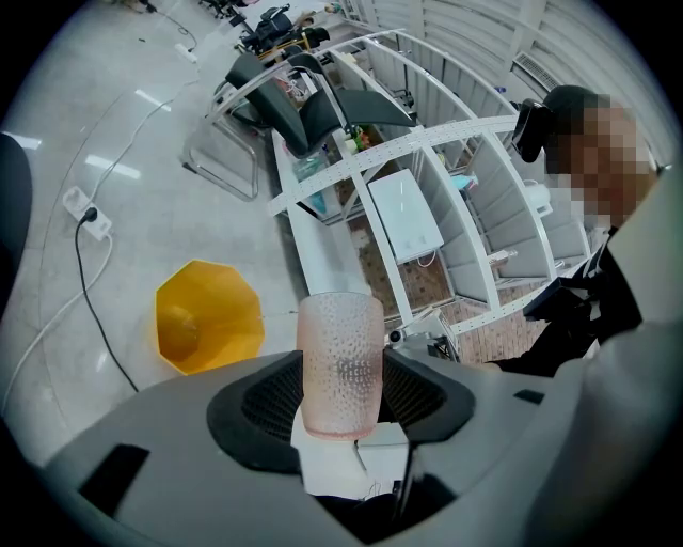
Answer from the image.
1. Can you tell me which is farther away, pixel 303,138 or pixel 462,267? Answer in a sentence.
Given pixel 303,138 and pixel 462,267, the farther one from the lens is pixel 462,267.
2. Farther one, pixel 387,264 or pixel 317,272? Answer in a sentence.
Of the pair pixel 387,264 and pixel 317,272, the one farther out is pixel 317,272.
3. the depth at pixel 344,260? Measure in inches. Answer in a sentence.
The distance from the camera to pixel 344,260 comes out to 56.4 inches.
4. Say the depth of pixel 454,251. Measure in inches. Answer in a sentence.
The camera is separated from pixel 454,251 by 37.1 inches.
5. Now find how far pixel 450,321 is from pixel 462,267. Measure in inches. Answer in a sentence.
A straight line from pixel 462,267 to pixel 450,321 would be 22.3 inches long.
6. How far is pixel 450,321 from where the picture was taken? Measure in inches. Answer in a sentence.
The distance from the camera to pixel 450,321 comes out to 46.8 inches.
